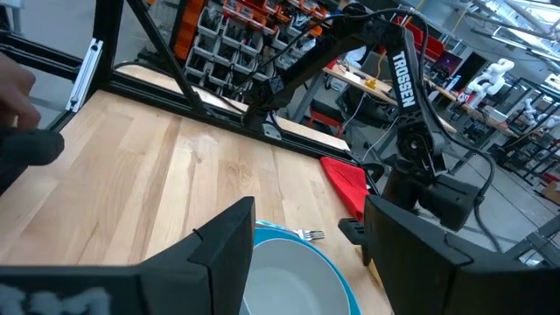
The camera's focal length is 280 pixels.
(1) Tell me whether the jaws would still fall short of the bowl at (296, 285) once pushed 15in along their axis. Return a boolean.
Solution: False
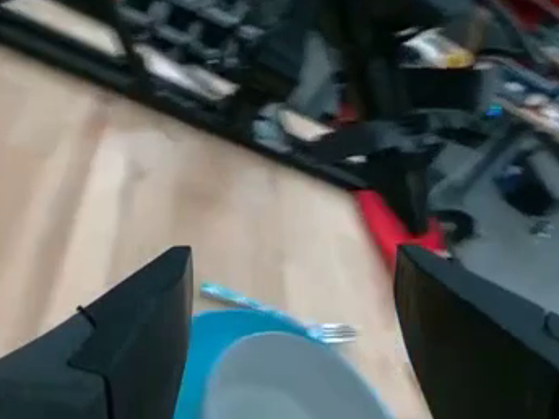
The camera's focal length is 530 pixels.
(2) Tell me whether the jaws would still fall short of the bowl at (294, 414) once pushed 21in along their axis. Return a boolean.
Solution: False
